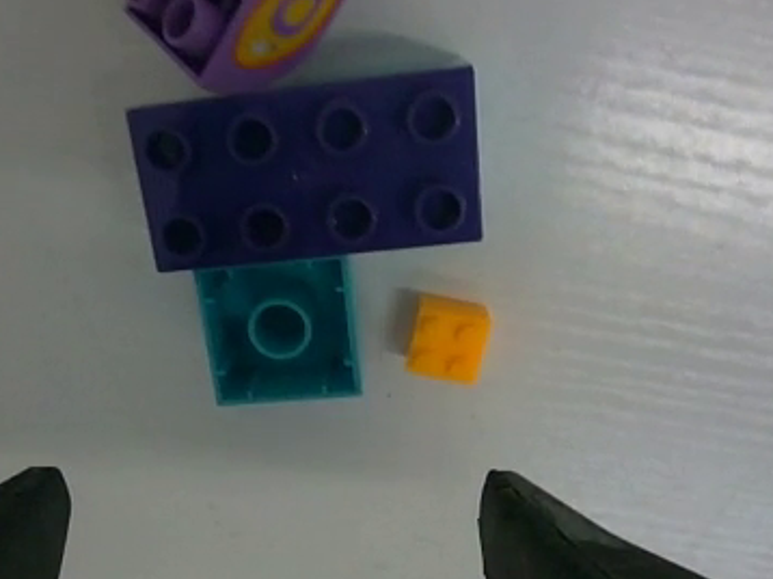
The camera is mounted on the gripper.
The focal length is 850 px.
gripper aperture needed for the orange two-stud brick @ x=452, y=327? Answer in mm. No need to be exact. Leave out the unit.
16
